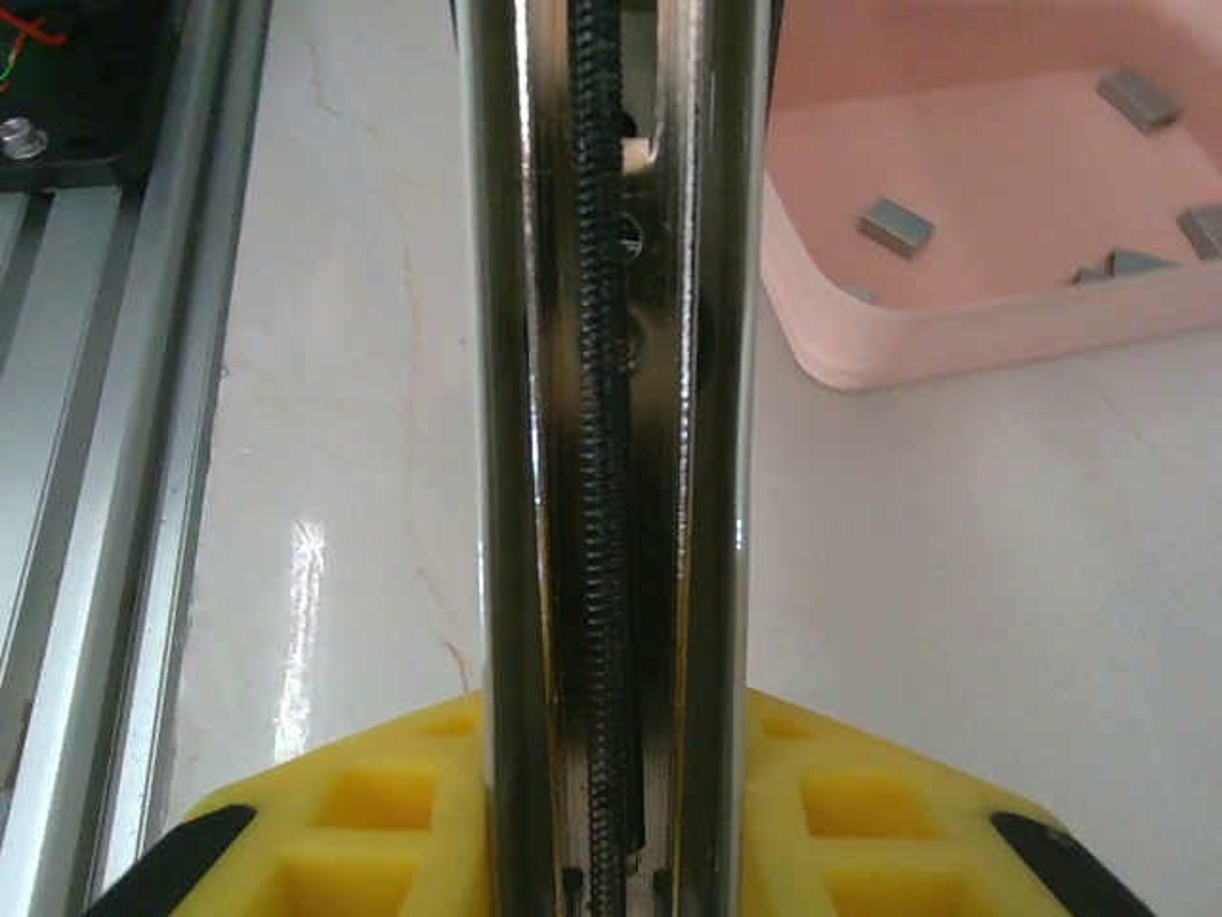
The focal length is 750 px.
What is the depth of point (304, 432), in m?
0.204
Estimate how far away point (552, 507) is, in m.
0.058
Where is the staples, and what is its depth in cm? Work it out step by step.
Pixel: (894, 228)
Endpoints: (865, 210), (924, 245)
Apparent size = sqrt((924 - 865)**2 + (245 - 210)**2) = 69 px
True size ~ 2.1 cm
Depth = focal length * true size / apparent size = 750 * 2.1 / 69 = 22.8 cm
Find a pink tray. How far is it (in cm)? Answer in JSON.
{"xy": [955, 348], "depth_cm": 19.2}
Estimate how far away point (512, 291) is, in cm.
5.4
